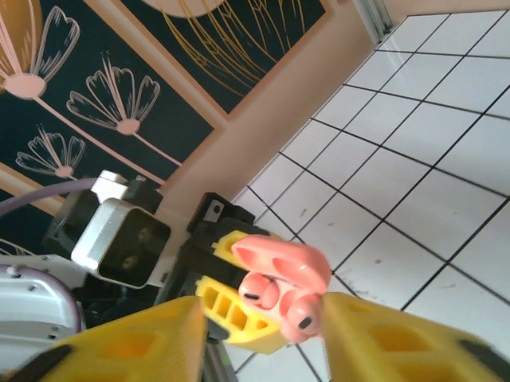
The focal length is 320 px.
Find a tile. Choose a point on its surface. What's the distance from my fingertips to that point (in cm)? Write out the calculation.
Where the fingertips would meet: at (261, 310), depth ≈ 9.3 cm
Tile: at (445, 208), depth ≈ 38.8 cm
Forward = object depth - fingertip depth = 38.8 - 9.3 = 29.5 cm
Right of the fingertips ≈ 23.4 cm
Down from the fingertips ≈ -1.6 cm
Total distance = √(forward² + right² + down²) = √(29.5² + 23.4² + (-1.6)²) = 37.7 cm
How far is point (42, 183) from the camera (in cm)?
59.4
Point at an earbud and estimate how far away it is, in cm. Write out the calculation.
Pixel: (259, 290)
Edges: (241, 282), (277, 300)
Apparent size = √((277 - 241)² + (300 - 282)²) = 40 px
Physical size ≈ 2.0 cm
Depth = focal length × physical size / apparent size = 320 × 2.0 / 40 = 16.0 cm
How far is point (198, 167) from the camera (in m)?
0.704
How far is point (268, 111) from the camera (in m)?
0.716
